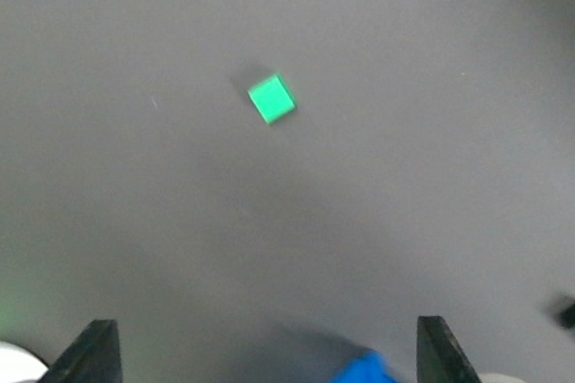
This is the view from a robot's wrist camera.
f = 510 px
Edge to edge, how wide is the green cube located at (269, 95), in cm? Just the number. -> 4.0
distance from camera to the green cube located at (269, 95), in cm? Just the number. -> 55.4
